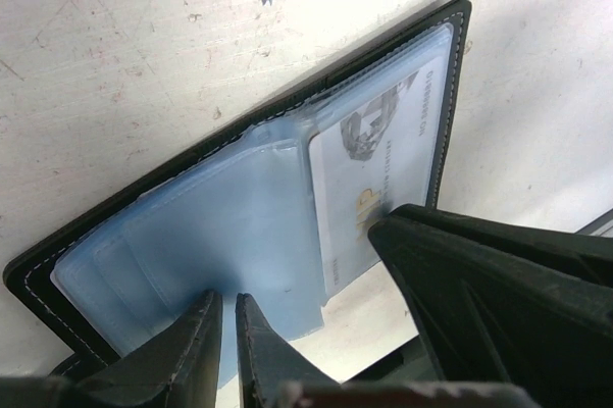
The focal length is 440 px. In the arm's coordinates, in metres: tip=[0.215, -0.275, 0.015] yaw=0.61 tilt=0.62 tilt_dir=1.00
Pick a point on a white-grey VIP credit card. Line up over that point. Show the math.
White-grey VIP credit card: pixel (377, 121)
Going straight down, the gripper lands at: (212, 285)
Offset right in the image ≈ 0.055 m
Offset up in the image ≈ 0.052 m
Image right, in the arm's axes = (cos(yaw), sin(yaw)) = (cos(0.61), sin(0.61)) = (0.820, 0.573)
Image up, in the arm's axes = (-sin(yaw), cos(yaw)) = (-0.573, 0.820)
Move = offset right · image right + offset up · image up = 0.055 · (0.820, 0.573) + 0.052 · (-0.573, 0.820) = (0.015, 0.074) m
Goal = tip + move = (0.215, -0.275) + (0.015, 0.074) = (0.230, -0.201) m
Distance to move = √(0.015² + 0.074²) = 0.076 m
Lined up to begin with (within 0.02 m)? 0.076 ≥ 0.02, so no
